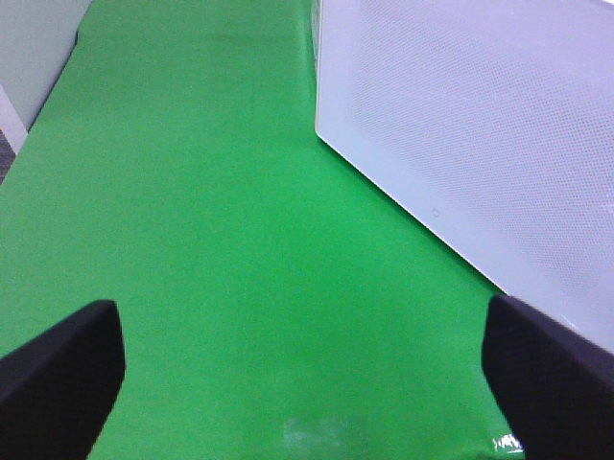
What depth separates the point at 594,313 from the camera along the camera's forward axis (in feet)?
1.129

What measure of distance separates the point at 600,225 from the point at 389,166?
0.197 m

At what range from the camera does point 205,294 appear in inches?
16.45

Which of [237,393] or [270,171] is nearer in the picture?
[237,393]

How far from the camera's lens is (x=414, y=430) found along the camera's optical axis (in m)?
0.340

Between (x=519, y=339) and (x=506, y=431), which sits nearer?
(x=519, y=339)

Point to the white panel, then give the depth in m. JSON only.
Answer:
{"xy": [480, 126], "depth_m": 0.352}

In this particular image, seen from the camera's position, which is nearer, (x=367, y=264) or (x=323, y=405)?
(x=323, y=405)

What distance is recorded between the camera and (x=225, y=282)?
1.399 ft

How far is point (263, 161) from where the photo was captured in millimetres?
540

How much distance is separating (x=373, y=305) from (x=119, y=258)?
239 mm

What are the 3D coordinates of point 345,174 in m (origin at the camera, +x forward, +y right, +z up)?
(0.525, 0.045, 0.038)

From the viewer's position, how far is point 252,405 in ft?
1.154

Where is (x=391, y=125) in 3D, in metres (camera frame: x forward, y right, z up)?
(0.434, 0.080, 0.077)

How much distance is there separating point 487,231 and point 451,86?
0.124 meters

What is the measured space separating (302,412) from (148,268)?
0.192m

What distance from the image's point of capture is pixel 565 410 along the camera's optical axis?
0.089 meters

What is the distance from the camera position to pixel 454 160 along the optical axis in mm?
389
